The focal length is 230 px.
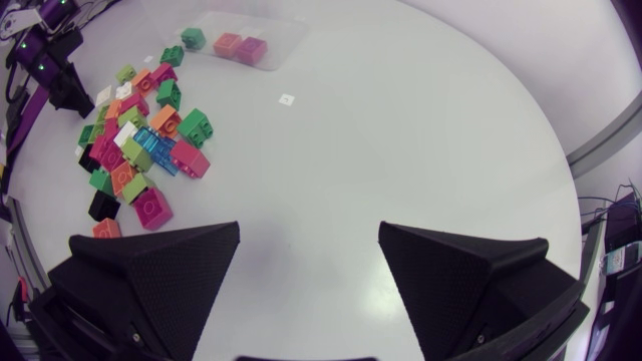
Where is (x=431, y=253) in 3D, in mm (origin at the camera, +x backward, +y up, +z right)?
(-62, -27, 38)

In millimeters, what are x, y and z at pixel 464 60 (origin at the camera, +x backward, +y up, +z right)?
(-359, 227, 321)

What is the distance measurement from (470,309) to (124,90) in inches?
15.67

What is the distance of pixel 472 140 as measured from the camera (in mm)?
273

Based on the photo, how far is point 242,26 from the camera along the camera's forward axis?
21.6 centimetres

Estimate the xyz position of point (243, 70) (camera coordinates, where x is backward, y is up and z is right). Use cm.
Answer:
(-28.4, 13.5, -9.4)

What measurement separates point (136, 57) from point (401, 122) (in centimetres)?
46.6

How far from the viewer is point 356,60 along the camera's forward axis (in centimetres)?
30.9

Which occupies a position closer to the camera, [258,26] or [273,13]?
[273,13]

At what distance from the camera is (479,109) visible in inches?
11.93

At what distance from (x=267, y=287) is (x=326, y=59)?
11.71 inches

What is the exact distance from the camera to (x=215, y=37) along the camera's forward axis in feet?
0.819

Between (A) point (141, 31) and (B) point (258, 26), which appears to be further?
(A) point (141, 31)

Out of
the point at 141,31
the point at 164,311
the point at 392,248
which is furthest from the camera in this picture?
the point at 141,31

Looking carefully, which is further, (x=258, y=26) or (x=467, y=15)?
(x=467, y=15)

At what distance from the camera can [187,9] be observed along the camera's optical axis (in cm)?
20.8

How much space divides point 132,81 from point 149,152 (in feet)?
0.438

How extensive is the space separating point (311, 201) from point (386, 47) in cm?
29.2

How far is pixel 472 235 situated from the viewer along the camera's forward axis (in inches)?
8.57

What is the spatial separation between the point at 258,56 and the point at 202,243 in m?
0.257

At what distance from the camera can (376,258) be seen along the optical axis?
20.4 cm

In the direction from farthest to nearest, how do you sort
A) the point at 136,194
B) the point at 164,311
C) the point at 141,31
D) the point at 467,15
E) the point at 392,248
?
the point at 467,15 > the point at 141,31 > the point at 136,194 > the point at 392,248 > the point at 164,311

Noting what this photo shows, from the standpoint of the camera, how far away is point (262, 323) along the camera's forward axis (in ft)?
0.560
